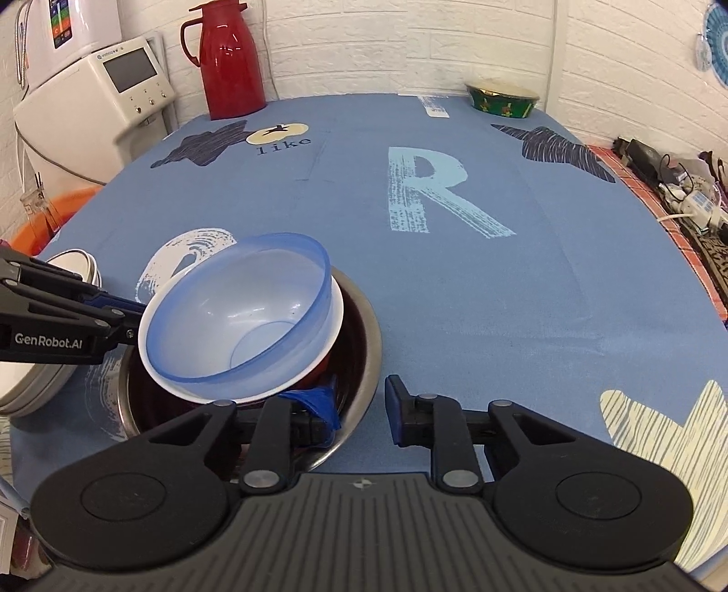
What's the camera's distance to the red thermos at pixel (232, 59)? 55.9 cm
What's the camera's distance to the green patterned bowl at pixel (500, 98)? 53.8 cm
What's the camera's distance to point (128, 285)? 26.6 cm
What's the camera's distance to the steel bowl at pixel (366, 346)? 14.2 cm
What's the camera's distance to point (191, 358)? 14.3 cm
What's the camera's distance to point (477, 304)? 23.2 cm
